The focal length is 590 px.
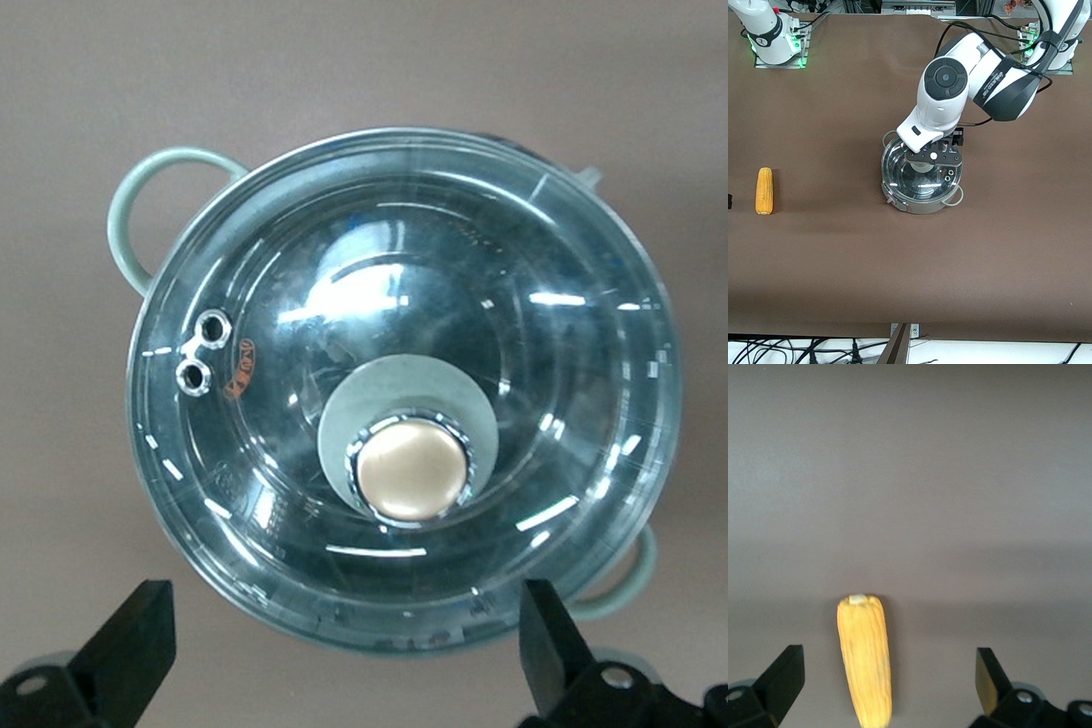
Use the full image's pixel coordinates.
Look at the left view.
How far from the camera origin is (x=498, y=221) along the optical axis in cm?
25.3

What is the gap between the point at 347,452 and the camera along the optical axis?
0.201 metres

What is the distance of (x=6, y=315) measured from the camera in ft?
1.262

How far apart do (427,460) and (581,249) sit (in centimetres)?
11.9

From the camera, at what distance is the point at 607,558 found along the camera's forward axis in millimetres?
266

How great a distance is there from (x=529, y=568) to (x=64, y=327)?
31.8cm

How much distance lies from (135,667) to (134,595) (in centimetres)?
1.7

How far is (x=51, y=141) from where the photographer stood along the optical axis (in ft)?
1.186

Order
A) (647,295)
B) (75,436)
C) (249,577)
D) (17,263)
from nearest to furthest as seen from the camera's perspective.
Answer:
(647,295) → (249,577) → (17,263) → (75,436)

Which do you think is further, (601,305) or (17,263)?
(17,263)

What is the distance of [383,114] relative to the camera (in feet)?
1.168

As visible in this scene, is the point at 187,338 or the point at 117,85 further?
the point at 117,85

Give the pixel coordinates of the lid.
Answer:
(533, 302)

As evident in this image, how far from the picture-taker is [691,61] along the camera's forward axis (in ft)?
1.138

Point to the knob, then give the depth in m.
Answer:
(414, 468), 0.198 m

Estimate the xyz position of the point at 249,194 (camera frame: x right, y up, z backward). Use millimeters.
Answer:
(-44, 66, -231)

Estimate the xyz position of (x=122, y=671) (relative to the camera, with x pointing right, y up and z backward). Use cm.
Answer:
(-5.0, -6.4, -12.2)

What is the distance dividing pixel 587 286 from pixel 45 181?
1.063 feet

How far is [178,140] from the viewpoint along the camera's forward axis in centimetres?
36.1
